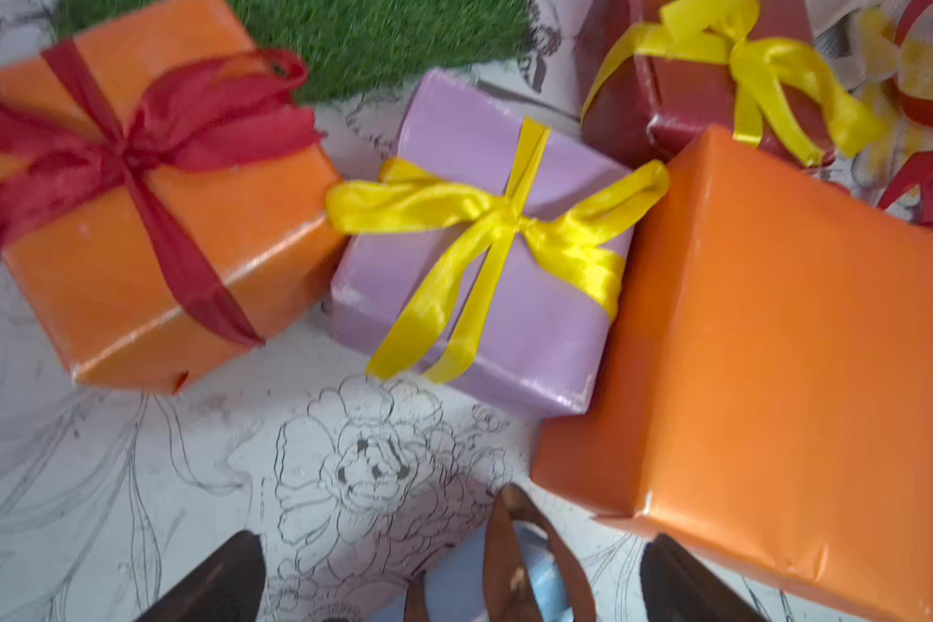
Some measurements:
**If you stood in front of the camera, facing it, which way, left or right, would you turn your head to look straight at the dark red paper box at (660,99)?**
left

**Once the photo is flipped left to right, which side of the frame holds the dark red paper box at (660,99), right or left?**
left

